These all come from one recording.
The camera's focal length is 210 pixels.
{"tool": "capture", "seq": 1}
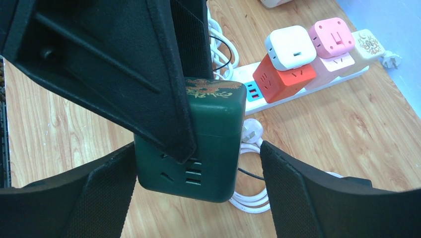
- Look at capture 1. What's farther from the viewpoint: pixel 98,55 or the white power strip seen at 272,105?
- It's the white power strip seen at 272,105.
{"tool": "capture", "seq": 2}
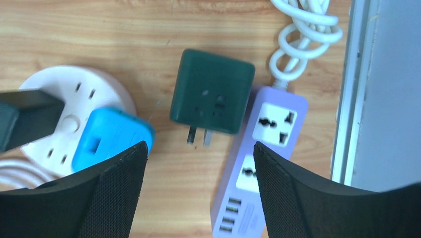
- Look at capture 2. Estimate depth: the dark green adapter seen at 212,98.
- The camera is 0.159 metres from the dark green adapter seen at 212,98.
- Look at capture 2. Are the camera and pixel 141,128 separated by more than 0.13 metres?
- Yes
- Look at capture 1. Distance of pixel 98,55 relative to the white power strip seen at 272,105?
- It comes to 0.319 metres.
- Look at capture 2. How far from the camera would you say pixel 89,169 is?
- Around 0.093 metres.
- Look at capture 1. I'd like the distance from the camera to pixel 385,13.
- I'd say 0.466 metres.
